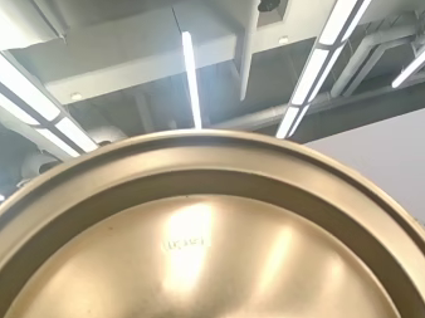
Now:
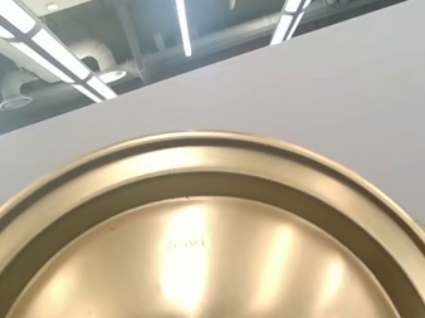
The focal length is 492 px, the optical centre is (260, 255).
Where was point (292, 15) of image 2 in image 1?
[298, 107]
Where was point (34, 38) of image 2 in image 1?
[57, 125]
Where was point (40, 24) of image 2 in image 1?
[64, 112]
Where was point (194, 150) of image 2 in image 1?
moved
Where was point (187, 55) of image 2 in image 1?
hidden
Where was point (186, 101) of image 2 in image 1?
hidden
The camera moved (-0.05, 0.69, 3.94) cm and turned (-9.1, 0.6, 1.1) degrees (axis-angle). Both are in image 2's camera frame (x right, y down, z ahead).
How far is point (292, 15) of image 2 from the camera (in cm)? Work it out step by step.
In image 1: (298, 107)
Lens distortion: small
Without the rotation = (298, 107) rotated by (9.1, -0.6, -1.1) degrees = (291, 16)
Disparity in x = 291 − 292 = -1 px, too small to triangulate
Depth by eye ≈ 395.0 cm
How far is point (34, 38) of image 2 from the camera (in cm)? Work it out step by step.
In image 1: (57, 125)
Lens distortion: small
Without the rotation = (57, 125) rotated by (9.1, -0.6, -1.1) degrees = (36, 40)
Disparity in x = 36 − 34 = 2 px, too small to triangulate
Depth by eye ≈ 294.1 cm
